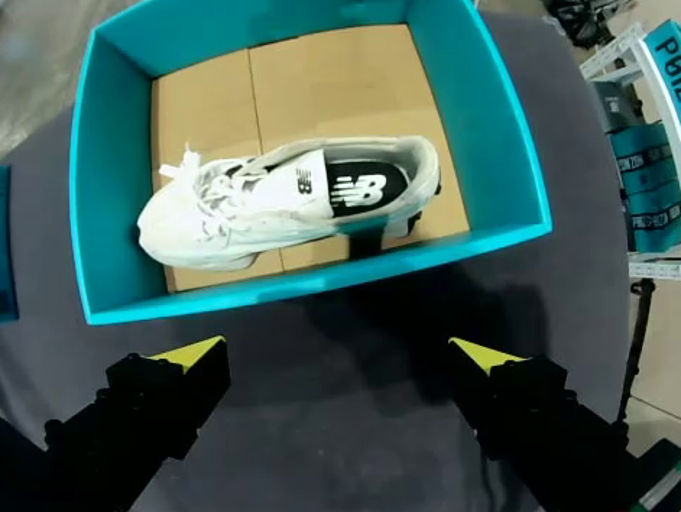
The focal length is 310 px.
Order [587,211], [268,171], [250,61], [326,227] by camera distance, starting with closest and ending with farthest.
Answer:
[326,227] < [268,171] < [250,61] < [587,211]

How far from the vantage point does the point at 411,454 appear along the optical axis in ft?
1.094

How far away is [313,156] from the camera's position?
212 mm

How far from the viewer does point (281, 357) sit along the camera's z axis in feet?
1.068

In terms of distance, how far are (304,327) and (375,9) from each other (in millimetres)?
384

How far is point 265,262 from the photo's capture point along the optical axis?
1.042 feet

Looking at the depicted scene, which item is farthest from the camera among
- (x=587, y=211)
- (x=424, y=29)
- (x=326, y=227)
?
(x=587, y=211)

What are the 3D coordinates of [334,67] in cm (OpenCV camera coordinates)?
(-0.7, -22.2, 31.1)

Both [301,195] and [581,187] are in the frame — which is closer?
[301,195]

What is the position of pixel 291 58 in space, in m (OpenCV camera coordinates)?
(-0.060, -0.237, 0.308)

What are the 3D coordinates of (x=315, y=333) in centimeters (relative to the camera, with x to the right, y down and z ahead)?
(-2.7, 8.5, 32.6)

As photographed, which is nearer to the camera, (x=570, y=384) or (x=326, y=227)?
(x=326, y=227)

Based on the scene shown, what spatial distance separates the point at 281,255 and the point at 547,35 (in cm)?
55.2

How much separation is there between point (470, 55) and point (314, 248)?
9.73 inches

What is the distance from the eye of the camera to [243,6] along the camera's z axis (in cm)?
22.9

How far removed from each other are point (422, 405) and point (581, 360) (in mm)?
267

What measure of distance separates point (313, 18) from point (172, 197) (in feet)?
0.848

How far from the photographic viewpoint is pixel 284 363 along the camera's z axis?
326 mm

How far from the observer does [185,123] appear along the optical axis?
308 mm

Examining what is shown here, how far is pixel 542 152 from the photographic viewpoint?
326 millimetres

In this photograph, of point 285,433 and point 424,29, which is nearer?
point 424,29

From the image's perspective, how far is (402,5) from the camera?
10.60 inches

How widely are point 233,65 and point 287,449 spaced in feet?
1.595
